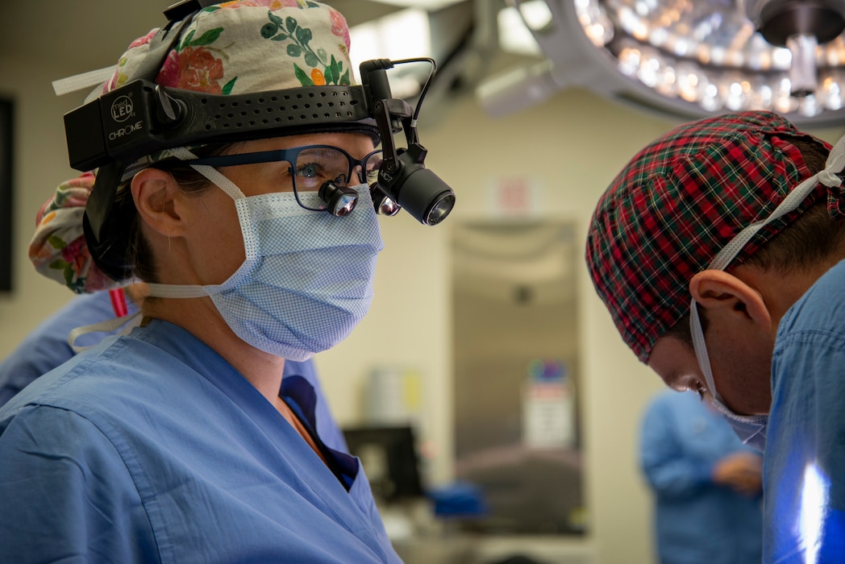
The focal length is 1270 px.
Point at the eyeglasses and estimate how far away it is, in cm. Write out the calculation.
Location: (311, 172)
Edges: (186, 160), (376, 179)
Apparent span = sqrt((376 - 186)^2 + (179 - 160)^2) = 191 px
Real span: about 14.2 cm
Depth = focal length * real span / apparent span = 1270 * 14.2 / 191 = 94.4 cm
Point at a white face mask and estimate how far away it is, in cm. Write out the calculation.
Location: (293, 271)
Edges: (151, 295), (381, 242)
Apparent span = sqrt((381 - 151)^2 + (295 - 242)^2) = 236 px
Real span: about 17.4 cm
Depth = focal length * real span / apparent span = 1270 * 17.4 / 236 = 93.6 cm
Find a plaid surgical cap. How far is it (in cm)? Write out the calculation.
Location: (688, 214)
Edges: (604, 302), (784, 118)
Apparent span = sqrt((784 - 604)^2 + (302 - 118)^2) = 257 px
Real span: about 18.6 cm
Depth = focal length * real span / apparent span = 1270 * 18.6 / 257 = 91.9 cm
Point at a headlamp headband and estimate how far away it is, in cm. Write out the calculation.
Location: (201, 119)
Edges: (67, 131), (366, 104)
Apparent span = sqrt((366 - 67)^2 + (131 - 104)^2) = 300 px
Real span: about 21.5 cm
Depth = focal length * real span / apparent span = 1270 * 21.5 / 300 = 91.0 cm
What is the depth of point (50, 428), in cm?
80.0
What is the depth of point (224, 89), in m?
0.92
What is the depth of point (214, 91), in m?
0.92
